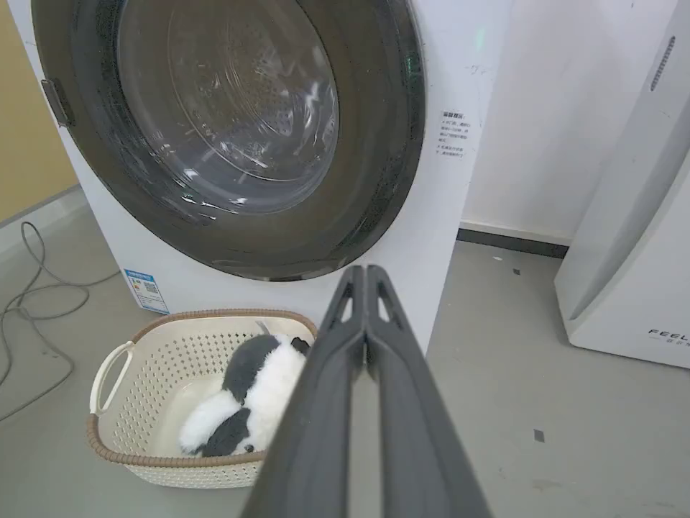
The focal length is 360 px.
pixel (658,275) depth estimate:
55.5 cm
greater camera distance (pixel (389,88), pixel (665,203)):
pixel (665,203)
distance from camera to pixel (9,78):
89.4 cm
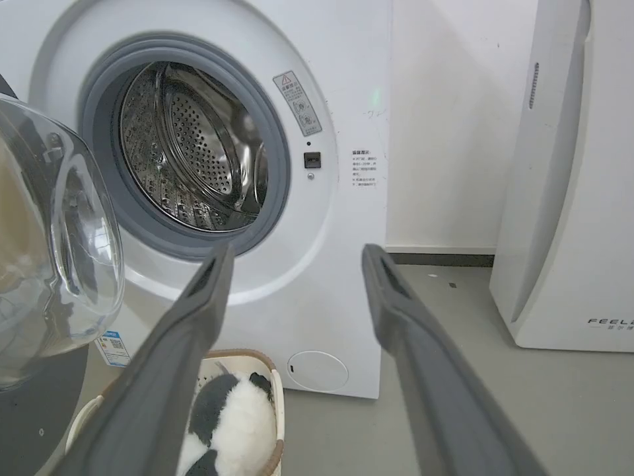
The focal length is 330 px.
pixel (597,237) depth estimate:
57.0 cm
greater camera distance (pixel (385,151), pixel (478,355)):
pixel (478,355)
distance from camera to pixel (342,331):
54.7 cm
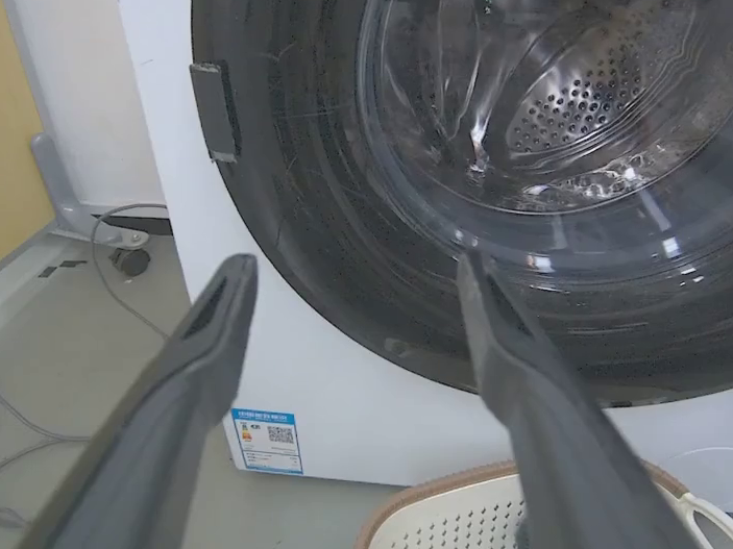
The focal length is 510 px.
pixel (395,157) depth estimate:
37.5 cm
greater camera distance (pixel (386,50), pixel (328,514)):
pixel (328,514)
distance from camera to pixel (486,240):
41.0 cm
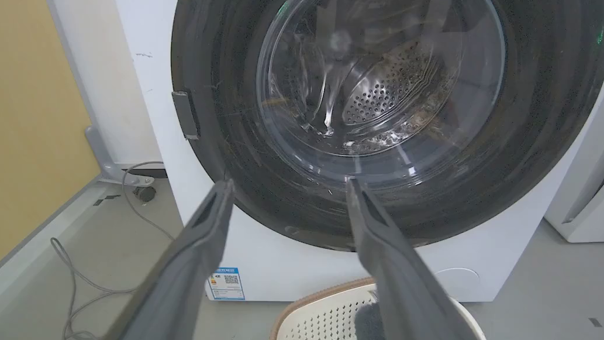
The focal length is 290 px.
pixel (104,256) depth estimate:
78.0 cm
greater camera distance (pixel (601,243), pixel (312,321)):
pixel (601,243)
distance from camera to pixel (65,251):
80.2 cm
